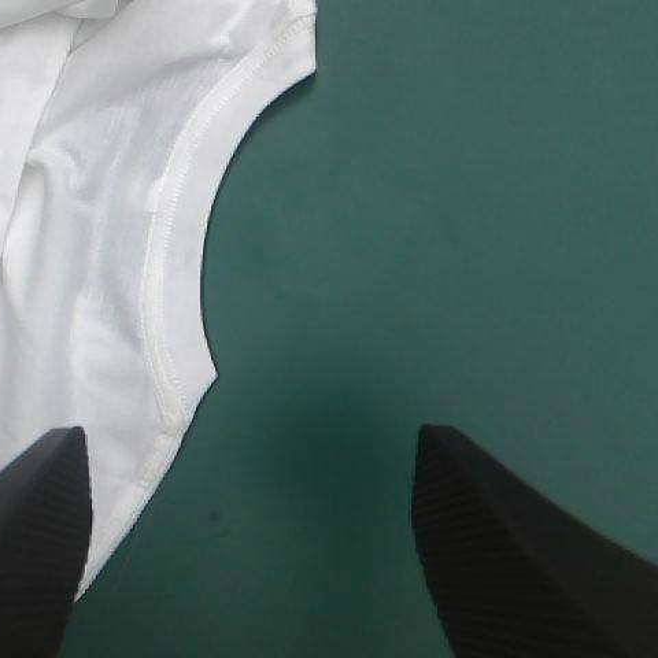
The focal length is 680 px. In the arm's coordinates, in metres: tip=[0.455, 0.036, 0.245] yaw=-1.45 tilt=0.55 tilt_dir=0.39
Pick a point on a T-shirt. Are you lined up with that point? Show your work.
T-shirt: pixel (17, 158)
Where the gripper would land: (301, 439)
Error right in the image: about -0.132 m
Error up in the image: about 0.124 m
Image right, in the arm's axes = (cos(yaw), sin(yaw)) = (cos(-1.45), sin(-1.45)) = (0.121, -0.993)
Image up, in the arm's axes = (-sin(yaw), cos(yaw)) = (0.993, 0.121)
Move = error right * image right + error up * image up = -0.132 * (0.121, -0.993) + 0.124 * (0.993, 0.121) = (0.107, 0.146) m
Target = tip + move = (0.455, 0.036) + (0.107, 0.146) = (0.562, 0.182) m
Distance to move = sqrt(0.107^2 + 0.146^2) = 0.181 m
Lined up (within 0.02 m)? 0.181 >= 0.02, so no
